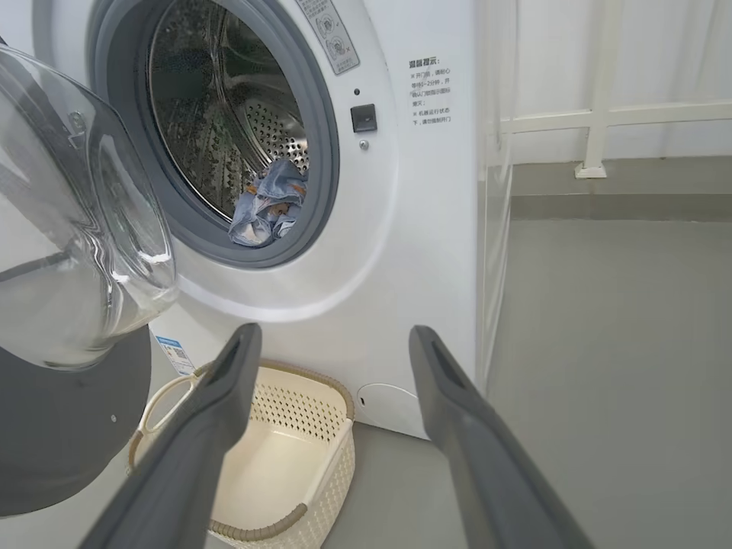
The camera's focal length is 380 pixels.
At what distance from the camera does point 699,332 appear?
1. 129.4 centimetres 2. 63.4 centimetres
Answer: 2
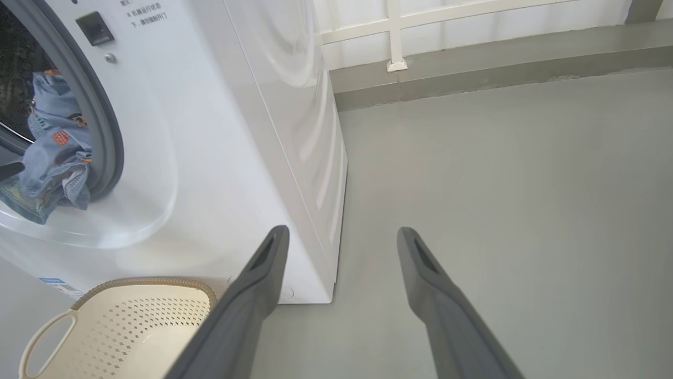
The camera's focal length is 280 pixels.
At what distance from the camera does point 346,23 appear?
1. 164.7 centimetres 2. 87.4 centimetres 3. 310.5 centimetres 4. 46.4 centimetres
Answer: 2
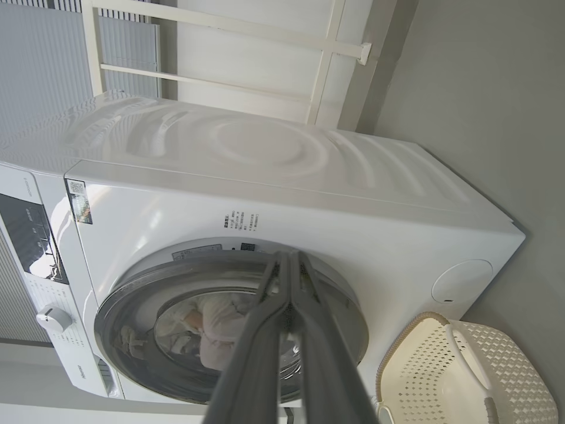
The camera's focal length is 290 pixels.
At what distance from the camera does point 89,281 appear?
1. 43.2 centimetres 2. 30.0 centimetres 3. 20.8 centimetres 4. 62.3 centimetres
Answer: 1
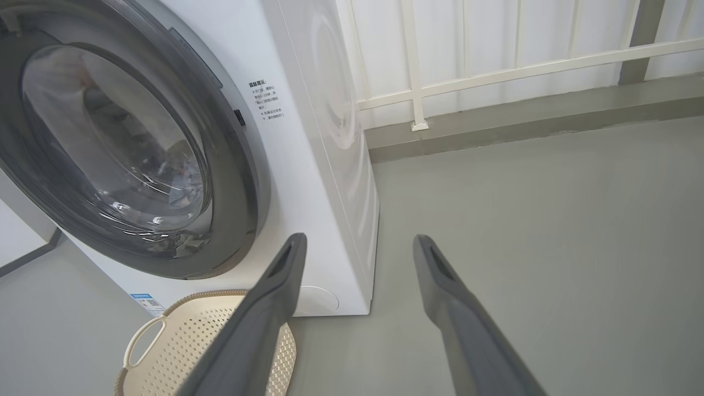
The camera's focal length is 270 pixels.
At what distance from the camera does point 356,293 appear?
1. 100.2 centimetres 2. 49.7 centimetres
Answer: 2
